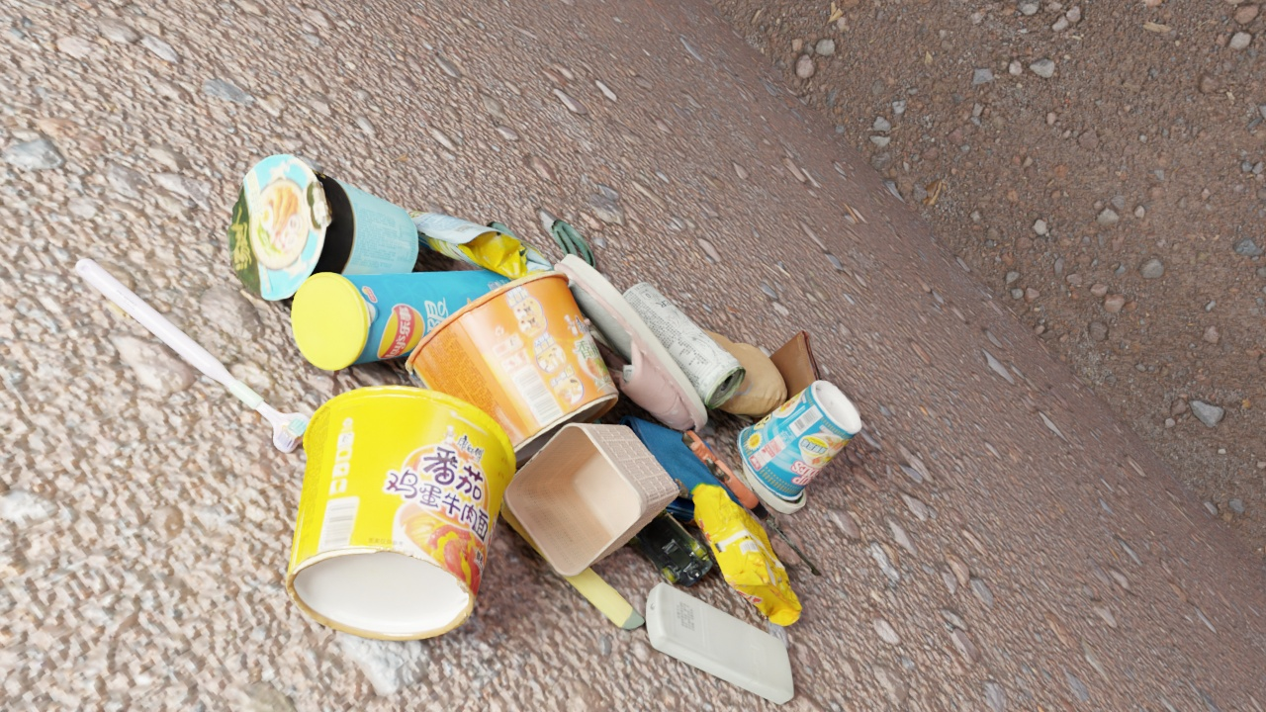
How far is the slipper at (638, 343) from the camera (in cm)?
86.6
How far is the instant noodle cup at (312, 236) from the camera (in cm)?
73.5
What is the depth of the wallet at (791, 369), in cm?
109.6
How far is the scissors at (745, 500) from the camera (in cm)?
86.9
